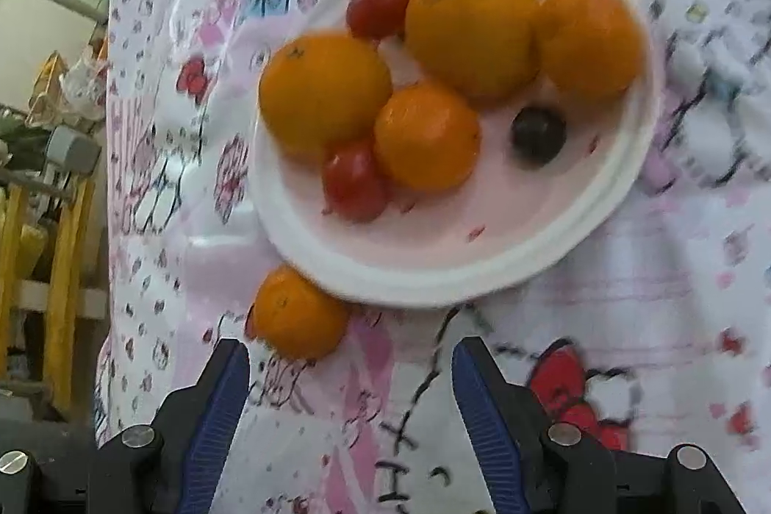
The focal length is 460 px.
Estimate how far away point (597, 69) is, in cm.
13.0
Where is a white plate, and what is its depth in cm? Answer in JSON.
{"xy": [478, 240], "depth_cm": 17.1}
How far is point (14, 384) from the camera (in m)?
1.10
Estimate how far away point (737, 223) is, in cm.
11.0
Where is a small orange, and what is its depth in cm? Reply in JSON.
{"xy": [425, 130], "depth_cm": 16.6}
